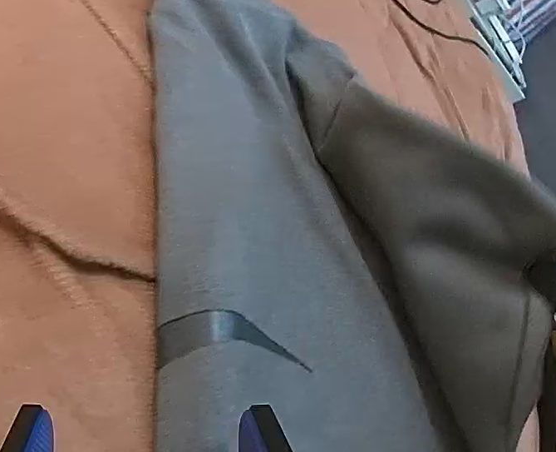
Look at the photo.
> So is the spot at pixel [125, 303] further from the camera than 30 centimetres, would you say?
no
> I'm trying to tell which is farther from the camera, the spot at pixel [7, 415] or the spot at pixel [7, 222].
the spot at pixel [7, 222]
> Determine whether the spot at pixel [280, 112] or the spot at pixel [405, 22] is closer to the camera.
the spot at pixel [280, 112]
